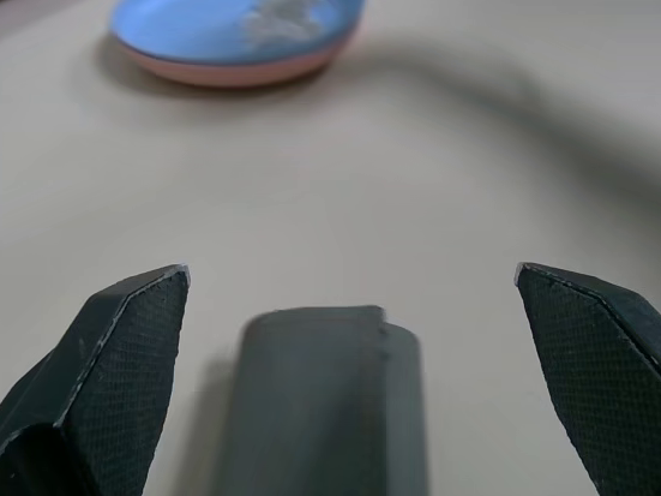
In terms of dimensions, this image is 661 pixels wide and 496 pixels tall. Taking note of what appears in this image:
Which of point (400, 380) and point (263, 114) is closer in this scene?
point (400, 380)

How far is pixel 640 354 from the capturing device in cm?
6.6

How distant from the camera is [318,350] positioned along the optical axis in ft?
0.50

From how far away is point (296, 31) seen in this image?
32.6cm

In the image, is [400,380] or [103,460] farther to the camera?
[400,380]

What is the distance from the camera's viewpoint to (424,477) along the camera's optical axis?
0.452 feet

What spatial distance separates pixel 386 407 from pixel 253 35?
0.28 m

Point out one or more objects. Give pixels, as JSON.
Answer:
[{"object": "salmon pink plate", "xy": [241, 70]}]

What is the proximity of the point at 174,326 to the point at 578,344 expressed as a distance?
7.4cm

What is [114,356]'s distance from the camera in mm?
67

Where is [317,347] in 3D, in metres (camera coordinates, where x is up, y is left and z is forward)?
(-0.032, 0.004, 0.152)

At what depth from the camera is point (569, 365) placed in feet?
0.28

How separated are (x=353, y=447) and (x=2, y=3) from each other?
0.55 meters

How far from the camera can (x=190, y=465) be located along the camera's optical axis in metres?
0.15

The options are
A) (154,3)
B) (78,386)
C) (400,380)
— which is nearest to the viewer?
(78,386)

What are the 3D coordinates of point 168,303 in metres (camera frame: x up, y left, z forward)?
(-0.011, 0.031, 0.091)

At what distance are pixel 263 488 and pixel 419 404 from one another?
0.05 meters

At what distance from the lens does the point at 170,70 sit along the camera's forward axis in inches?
11.96
